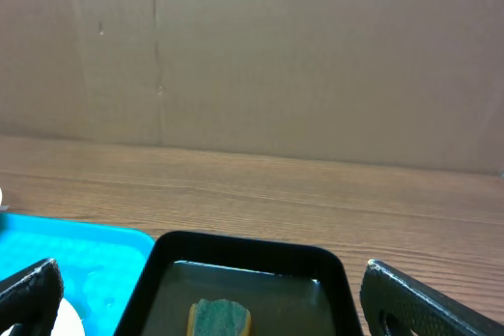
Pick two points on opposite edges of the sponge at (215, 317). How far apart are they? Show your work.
Physical size ~ 5.0 cm
Edges: (189, 317), (250, 317)
Size in the image = 250 - 189 = 61 px
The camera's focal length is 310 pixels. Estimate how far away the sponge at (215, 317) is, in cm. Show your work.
Distance from the camera = focal length * physical size / size in the image = 310 * 5.0 / 61 = 25.4 cm
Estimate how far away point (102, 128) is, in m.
0.660
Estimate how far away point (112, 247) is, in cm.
36.8
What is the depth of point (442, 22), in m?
0.492
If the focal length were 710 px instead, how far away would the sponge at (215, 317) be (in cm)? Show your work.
Distance from the camera = focal length * physical size / size in the image = 710 * 5.0 / 61 = 58.2 cm
